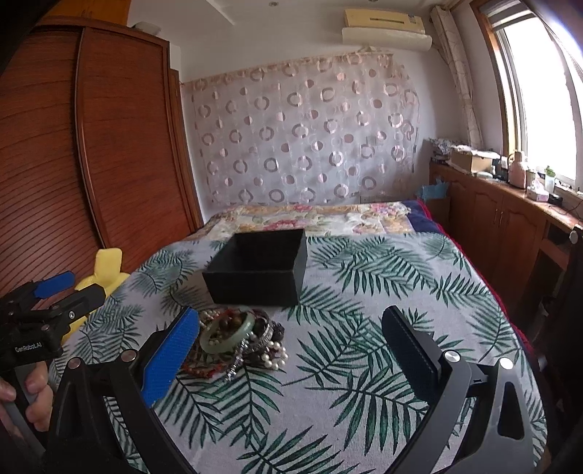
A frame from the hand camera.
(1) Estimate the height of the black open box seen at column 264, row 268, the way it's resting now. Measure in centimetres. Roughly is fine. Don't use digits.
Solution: Six centimetres
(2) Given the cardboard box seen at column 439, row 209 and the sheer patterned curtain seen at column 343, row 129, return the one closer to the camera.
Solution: The cardboard box
